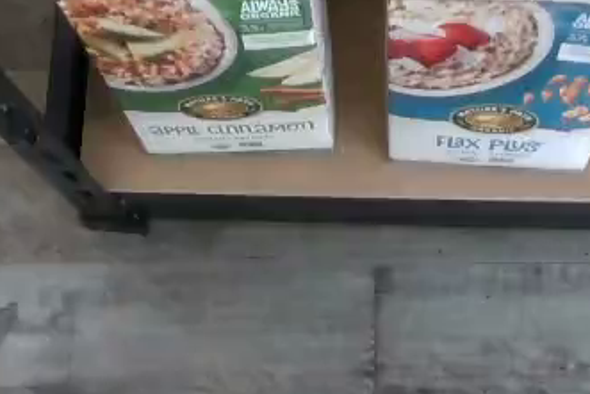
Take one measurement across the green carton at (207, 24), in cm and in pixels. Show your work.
Real size ≈ 12.8 cm
Endpoints: (72, 24), (325, 24)
Apparent size = 325 - 72 = 253 px
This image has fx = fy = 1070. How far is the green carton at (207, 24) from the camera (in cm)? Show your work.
Distance from the camera = focal length × real size / apparent size = 1070 × 12.8 / 253 = 54.1 cm
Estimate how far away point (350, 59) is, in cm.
71.7
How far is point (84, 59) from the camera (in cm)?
72.7
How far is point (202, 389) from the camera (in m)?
0.776
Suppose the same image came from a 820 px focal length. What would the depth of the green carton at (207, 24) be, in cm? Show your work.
Distance from the camera = focal length × real size / apparent size = 820 × 12.8 / 253 = 41.5 cm
